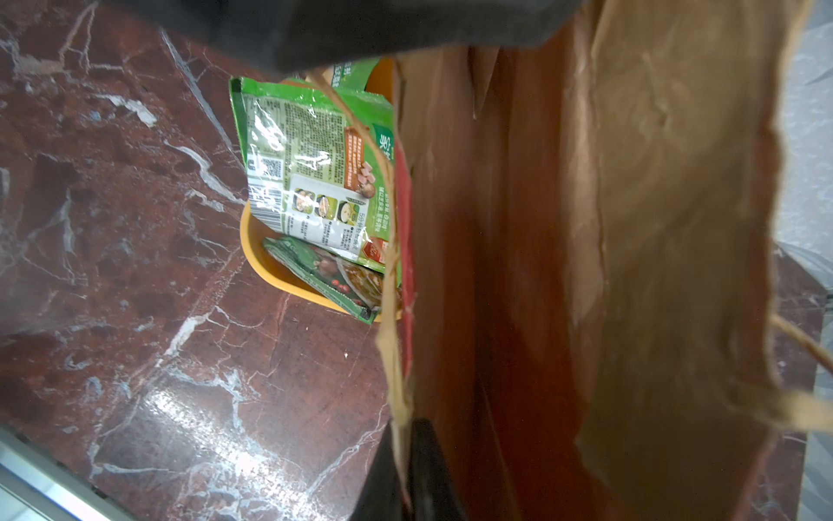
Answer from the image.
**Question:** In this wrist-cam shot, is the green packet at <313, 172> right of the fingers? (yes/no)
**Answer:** no

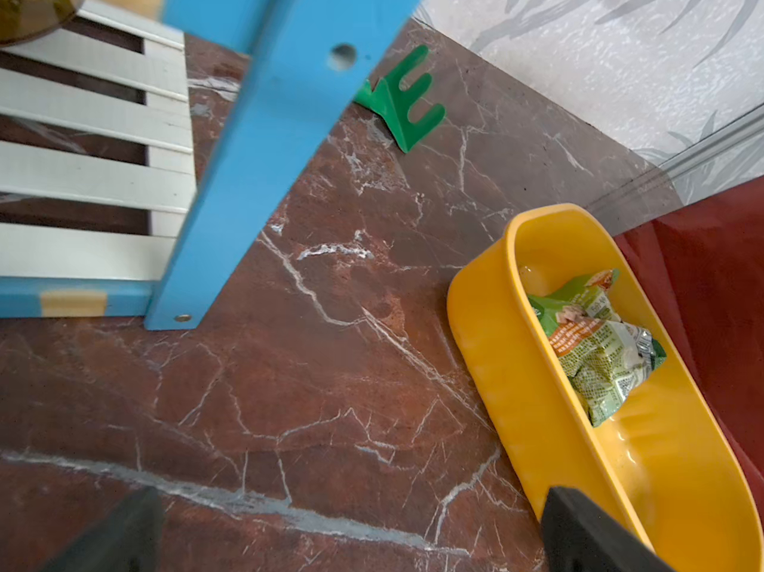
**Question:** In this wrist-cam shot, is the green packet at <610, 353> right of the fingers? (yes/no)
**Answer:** yes

